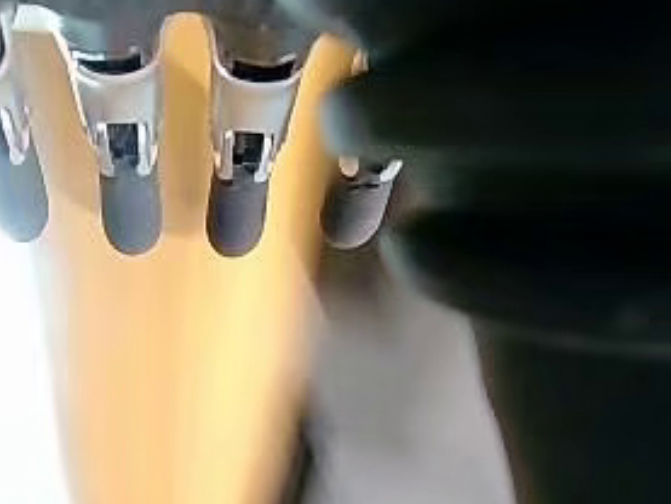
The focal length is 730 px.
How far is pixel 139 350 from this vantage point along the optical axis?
216 millimetres

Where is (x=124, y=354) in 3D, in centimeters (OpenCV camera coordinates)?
(-6.4, 3.1, 21.5)

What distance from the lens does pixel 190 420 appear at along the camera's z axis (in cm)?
23.3

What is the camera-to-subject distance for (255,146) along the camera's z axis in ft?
0.518

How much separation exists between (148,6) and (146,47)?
37 mm

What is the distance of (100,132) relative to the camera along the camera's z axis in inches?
5.60

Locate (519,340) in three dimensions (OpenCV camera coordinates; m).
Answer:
(0.016, 0.008, 0.067)

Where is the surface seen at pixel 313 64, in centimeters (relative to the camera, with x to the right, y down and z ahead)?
(-0.9, -5.8, 24.5)

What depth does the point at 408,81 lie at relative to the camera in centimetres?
6.7

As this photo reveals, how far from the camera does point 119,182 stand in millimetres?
158

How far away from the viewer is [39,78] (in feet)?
0.547

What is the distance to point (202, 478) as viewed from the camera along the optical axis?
26.0cm

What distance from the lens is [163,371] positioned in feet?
0.727
